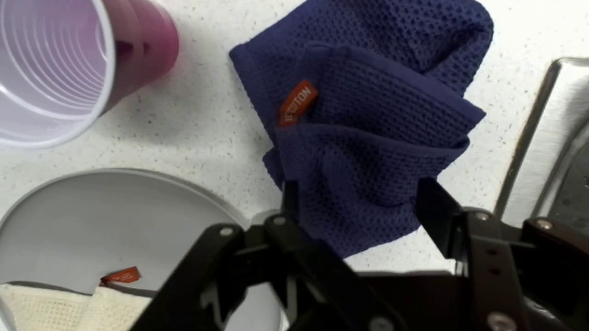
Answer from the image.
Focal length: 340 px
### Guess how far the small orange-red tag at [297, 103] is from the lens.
204 millimetres from the camera.

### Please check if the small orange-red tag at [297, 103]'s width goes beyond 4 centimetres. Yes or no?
no

